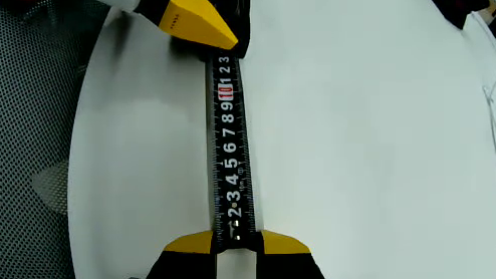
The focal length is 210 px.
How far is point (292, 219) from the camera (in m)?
0.13
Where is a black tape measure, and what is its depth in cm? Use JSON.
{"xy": [233, 226], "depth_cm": 10.8}
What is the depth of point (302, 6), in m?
0.19
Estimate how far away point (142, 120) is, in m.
0.15
